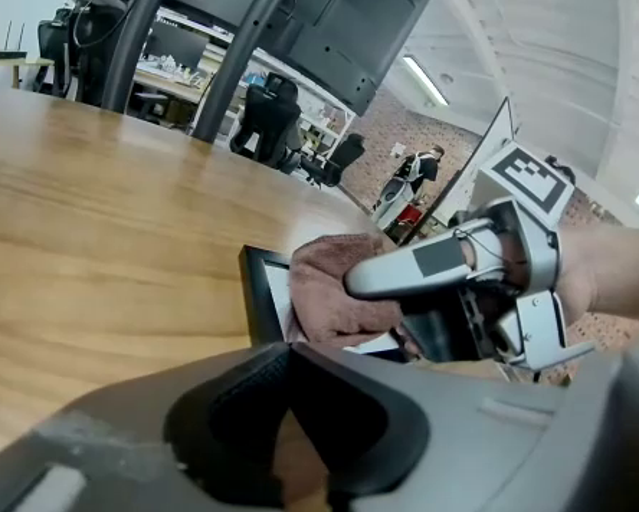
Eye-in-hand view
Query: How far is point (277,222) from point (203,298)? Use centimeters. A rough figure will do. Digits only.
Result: 16
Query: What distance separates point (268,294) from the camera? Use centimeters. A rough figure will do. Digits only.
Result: 15
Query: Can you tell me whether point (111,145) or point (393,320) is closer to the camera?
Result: point (393,320)
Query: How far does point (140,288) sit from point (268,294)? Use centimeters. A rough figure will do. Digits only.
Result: 9
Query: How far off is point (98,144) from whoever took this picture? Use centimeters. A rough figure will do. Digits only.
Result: 16
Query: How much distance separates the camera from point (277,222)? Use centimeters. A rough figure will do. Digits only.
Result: 27
